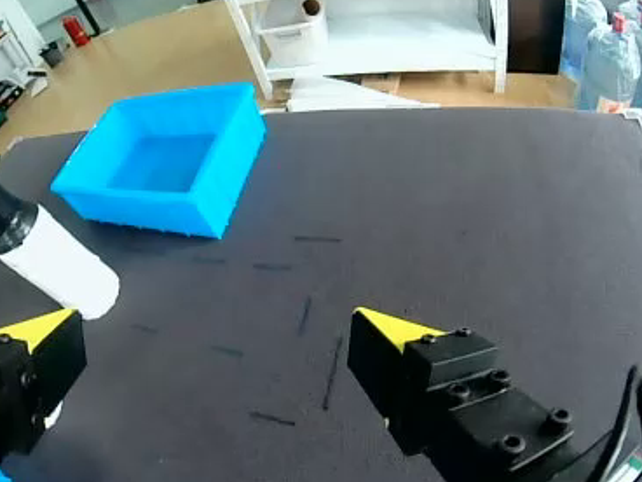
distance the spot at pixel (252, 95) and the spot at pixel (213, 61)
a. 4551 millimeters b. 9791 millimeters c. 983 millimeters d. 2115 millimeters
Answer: d
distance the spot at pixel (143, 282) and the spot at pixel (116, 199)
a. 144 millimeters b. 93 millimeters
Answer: b
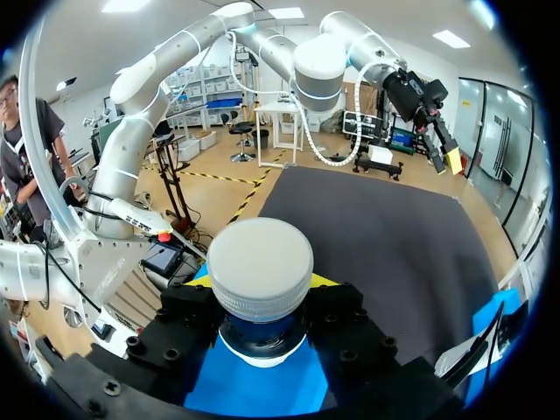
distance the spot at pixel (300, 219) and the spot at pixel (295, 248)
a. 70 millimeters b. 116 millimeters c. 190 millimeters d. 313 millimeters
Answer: d
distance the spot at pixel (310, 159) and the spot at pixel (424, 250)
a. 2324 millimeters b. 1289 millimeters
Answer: a
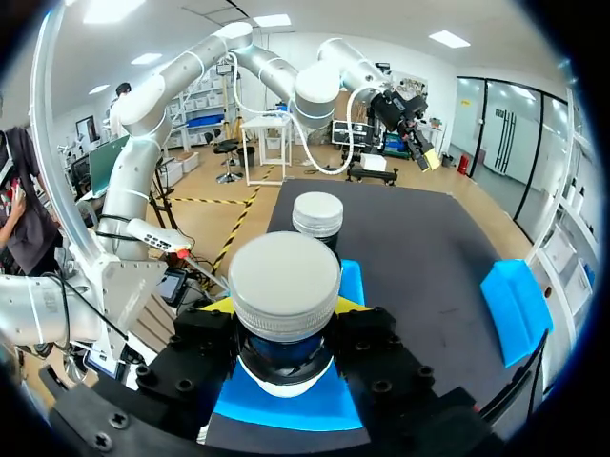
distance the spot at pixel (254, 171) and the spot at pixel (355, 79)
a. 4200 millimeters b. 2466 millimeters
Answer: b
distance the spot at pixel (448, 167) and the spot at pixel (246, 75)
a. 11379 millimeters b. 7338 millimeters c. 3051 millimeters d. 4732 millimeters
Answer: d
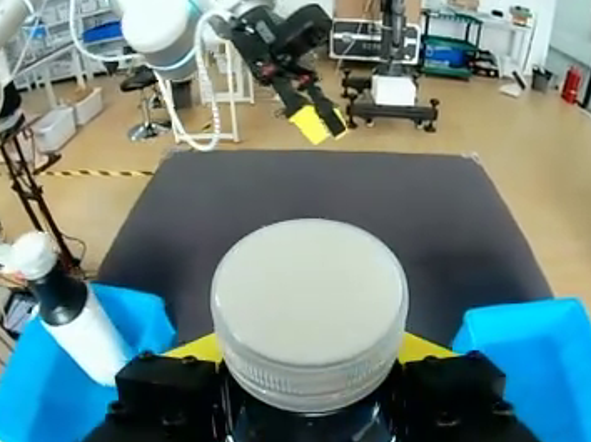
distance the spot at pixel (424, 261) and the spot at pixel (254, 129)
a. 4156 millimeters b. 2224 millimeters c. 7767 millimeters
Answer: b
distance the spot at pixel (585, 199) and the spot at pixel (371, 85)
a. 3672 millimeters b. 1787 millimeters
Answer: b
